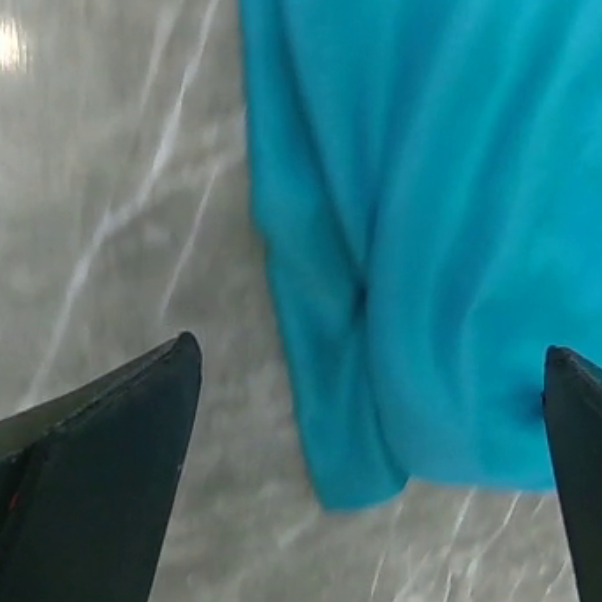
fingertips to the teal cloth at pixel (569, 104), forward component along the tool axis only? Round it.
0.15 meters

